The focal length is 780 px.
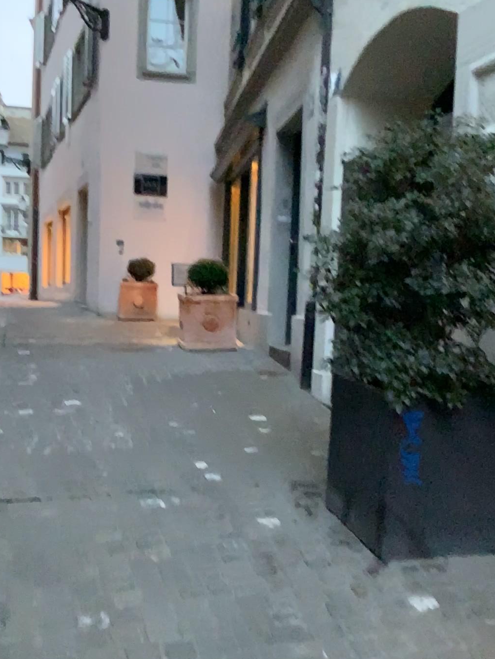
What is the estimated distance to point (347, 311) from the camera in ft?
9.69

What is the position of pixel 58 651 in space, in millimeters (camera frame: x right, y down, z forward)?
(-526, 897, 2131)

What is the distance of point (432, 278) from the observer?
8.99 feet

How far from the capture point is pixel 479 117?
3.60m

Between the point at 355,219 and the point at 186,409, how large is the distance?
2.23m

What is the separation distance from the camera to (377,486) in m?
2.86

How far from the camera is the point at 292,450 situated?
4137mm

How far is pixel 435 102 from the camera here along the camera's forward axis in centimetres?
385

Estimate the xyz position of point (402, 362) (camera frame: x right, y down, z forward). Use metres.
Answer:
(0.55, 0.12, 2.75)

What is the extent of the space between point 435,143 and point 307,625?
1656 millimetres

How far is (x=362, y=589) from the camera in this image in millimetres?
2537

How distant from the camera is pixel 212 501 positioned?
3.33m

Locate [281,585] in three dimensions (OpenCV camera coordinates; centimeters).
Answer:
(11, 85, 256)

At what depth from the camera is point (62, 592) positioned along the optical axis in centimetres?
246

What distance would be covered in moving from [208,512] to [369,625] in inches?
41.5

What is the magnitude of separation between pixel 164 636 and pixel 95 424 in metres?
2.31
